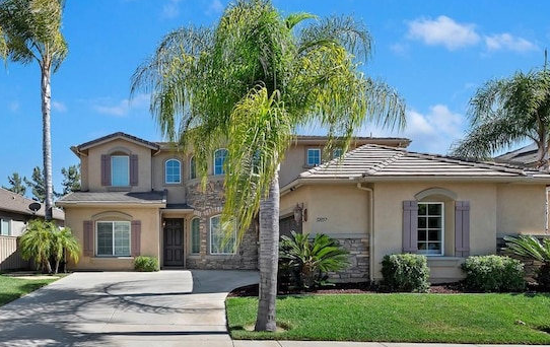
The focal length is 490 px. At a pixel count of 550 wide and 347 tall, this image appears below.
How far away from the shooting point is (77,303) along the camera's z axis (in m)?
12.7

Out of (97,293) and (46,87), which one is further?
(46,87)

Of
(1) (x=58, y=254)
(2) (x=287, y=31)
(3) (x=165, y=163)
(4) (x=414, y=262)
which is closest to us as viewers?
(2) (x=287, y=31)

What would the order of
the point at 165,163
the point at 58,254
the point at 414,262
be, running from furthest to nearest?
the point at 165,163, the point at 58,254, the point at 414,262

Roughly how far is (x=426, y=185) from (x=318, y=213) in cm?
319

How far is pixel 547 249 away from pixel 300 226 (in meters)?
7.02

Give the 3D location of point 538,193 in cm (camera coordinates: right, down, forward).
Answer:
(797, 60, 1450)

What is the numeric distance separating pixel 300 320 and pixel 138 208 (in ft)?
43.3

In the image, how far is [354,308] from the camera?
10662mm

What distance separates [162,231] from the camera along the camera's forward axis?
903 inches

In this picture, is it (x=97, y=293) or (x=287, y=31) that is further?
(x=97, y=293)

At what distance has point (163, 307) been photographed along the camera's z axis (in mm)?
12127

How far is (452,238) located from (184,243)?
1308 cm

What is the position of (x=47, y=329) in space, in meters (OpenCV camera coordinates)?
(-4.42, 3.03, 9.64)

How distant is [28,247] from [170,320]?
10334 mm

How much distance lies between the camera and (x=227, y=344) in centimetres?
857

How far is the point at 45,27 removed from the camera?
1926 centimetres

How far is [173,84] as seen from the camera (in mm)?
9785

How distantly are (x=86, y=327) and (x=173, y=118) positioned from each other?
14.8 feet

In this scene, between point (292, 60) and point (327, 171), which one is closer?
point (292, 60)

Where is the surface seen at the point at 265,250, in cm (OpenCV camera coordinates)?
(-18, 145, 922)

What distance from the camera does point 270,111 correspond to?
7832 millimetres

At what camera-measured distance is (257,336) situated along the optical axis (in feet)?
29.4
